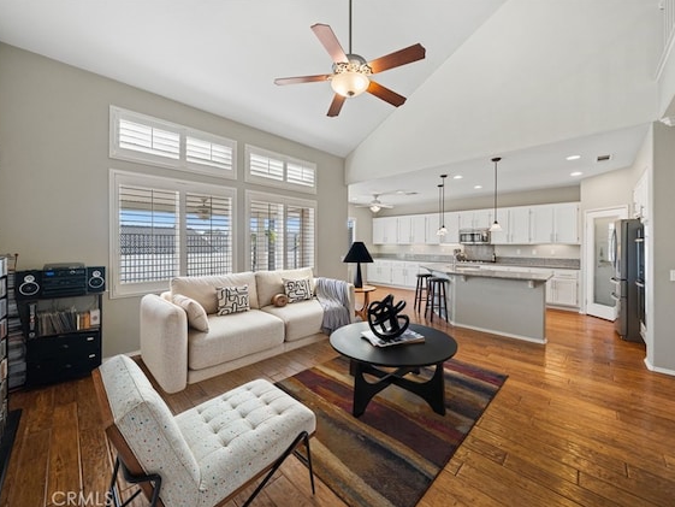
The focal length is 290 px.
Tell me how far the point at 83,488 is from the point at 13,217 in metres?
2.68

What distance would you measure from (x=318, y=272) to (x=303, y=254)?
48 cm

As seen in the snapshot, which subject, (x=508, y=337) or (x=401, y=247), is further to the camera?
(x=401, y=247)

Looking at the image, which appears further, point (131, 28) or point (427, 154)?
point (427, 154)

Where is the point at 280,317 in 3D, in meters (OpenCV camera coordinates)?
(-0.68, 0.78, 3.56)

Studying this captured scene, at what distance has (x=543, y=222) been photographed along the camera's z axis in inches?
238

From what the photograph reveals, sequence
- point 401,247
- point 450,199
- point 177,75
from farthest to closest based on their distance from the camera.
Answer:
point 401,247
point 450,199
point 177,75

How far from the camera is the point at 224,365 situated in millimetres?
3013

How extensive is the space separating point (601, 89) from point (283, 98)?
3.87 meters

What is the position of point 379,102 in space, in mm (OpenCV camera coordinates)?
(700, -2448, 4665)

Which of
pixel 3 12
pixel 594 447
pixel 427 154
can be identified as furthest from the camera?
pixel 427 154

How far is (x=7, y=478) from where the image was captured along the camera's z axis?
1.72 meters

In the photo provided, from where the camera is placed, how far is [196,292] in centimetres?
344

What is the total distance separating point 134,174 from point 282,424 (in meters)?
3.46

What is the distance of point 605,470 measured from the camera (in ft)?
5.55

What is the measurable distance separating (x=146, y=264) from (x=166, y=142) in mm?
1562

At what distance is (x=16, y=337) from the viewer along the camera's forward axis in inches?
109

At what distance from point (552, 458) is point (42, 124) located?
17.1 feet

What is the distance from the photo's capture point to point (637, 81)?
291cm

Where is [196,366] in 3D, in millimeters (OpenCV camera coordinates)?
(-1314, 1063, 2773)

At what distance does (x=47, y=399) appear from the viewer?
8.44 feet

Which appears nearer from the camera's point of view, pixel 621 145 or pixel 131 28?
pixel 131 28

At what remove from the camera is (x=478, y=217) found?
713 centimetres
